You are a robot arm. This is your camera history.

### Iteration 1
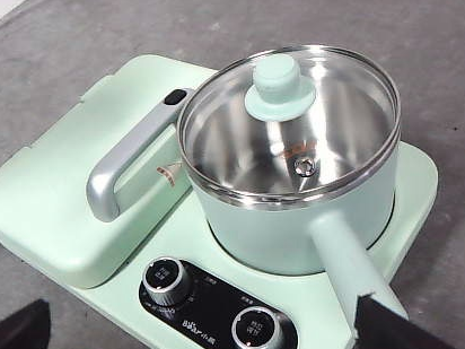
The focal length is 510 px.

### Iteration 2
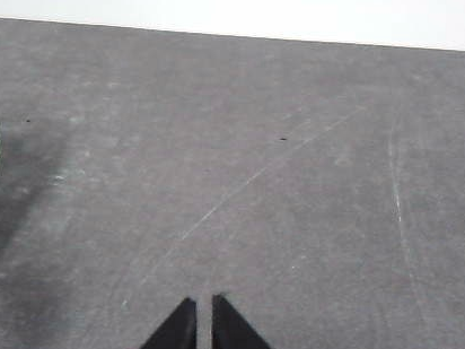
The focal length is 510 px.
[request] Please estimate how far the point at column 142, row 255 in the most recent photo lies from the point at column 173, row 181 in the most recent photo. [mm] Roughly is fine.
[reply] About 85 millimetres.
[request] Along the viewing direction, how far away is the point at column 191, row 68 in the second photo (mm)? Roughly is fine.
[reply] About 577 millimetres.
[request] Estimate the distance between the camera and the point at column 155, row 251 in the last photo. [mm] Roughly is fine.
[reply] About 311 millimetres.
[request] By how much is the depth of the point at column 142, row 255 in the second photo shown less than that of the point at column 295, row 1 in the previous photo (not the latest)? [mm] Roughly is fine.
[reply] 430 millimetres.
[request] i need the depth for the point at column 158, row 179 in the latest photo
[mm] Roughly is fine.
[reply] About 380 millimetres.
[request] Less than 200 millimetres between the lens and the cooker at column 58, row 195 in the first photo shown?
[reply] Nope.
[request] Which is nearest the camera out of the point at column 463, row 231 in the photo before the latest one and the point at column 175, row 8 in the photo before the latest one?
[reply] The point at column 463, row 231 in the photo before the latest one.
